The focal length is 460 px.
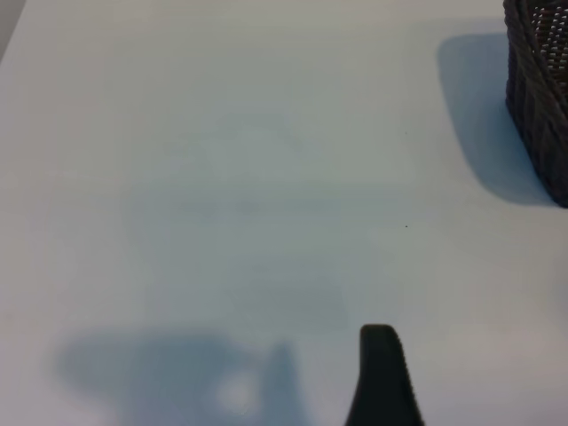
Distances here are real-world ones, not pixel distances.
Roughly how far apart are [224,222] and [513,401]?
25.3cm

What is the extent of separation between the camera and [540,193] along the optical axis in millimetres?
423

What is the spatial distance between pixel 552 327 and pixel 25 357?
0.38 meters

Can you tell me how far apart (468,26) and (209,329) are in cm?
48.5

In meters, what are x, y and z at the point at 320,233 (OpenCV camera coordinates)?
(0.027, 0.028, 0.392)

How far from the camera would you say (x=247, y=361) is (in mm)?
324

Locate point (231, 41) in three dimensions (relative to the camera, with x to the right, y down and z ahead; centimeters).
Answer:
(-7.0, -19.1, 54.9)

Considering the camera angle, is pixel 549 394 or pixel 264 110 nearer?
pixel 549 394

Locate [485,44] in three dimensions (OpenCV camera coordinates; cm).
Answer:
(23.6, -18.8, 55.7)

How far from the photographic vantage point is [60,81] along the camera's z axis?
0.50m

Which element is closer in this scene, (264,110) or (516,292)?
(516,292)

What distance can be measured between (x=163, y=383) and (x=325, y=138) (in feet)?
0.88

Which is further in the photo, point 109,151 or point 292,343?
point 109,151

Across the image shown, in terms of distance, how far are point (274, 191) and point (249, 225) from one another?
0.04 meters

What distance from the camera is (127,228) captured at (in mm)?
392

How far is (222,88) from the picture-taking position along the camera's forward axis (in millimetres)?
500

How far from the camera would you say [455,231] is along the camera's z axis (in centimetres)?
39.6

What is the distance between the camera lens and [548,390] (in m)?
0.31

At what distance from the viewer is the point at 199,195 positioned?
1.361 feet

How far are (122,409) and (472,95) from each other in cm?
44.5

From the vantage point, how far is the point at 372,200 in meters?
0.41
